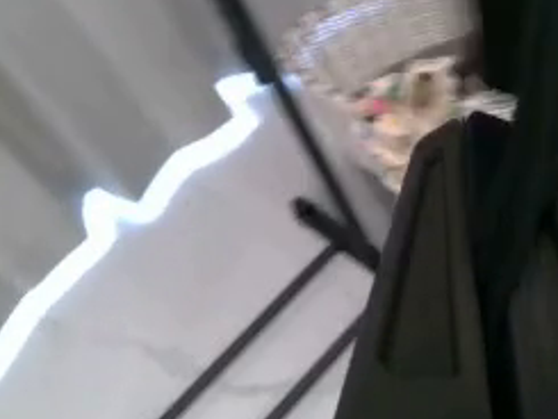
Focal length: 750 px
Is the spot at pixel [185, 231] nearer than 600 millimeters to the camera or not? no
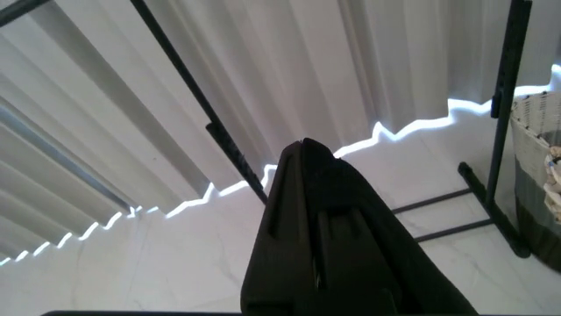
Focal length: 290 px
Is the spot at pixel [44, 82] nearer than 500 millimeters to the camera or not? no
